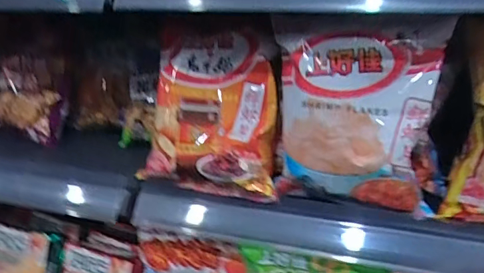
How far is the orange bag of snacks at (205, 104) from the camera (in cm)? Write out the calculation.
Edge pixels: (223, 31), (223, 196)
Real span ≈ 19.6 cm
Span in the image = 196 − 31 = 165 px
Focal length ≈ 450 px
Depth = focal length × real span / span in the image = 450 × 19.6 / 165 = 53.5 cm
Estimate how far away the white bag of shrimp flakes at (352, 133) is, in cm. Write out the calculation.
Edge pixels: (361, 33), (361, 201)
Real span ≈ 17.2 cm
Span in the image = 201 − 33 = 168 px
Depth = focal length × real span / span in the image = 450 × 17.2 / 168 = 46.1 cm
